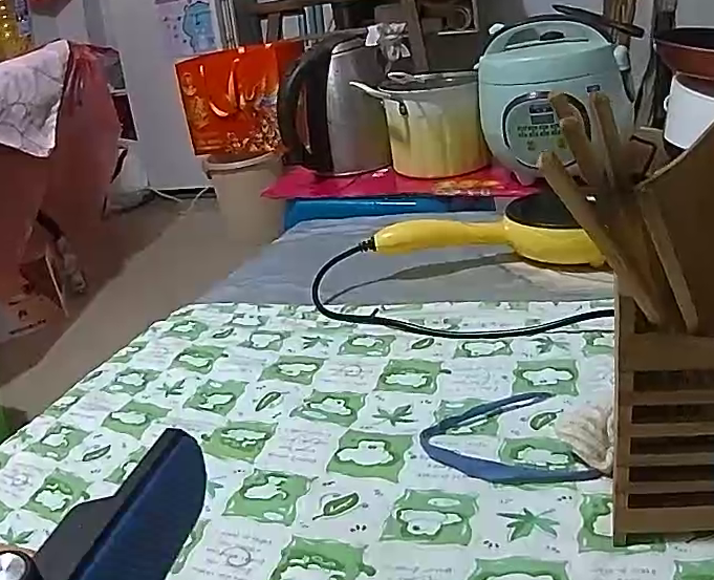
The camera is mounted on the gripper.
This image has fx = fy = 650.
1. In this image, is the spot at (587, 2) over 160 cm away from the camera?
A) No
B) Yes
B
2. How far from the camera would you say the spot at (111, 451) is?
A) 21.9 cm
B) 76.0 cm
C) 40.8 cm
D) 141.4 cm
C
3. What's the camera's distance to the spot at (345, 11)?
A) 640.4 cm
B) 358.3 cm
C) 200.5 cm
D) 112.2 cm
C
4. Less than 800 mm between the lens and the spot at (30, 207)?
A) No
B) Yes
A
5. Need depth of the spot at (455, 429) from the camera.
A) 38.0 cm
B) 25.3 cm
A
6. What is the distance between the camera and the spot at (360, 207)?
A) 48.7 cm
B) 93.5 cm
B
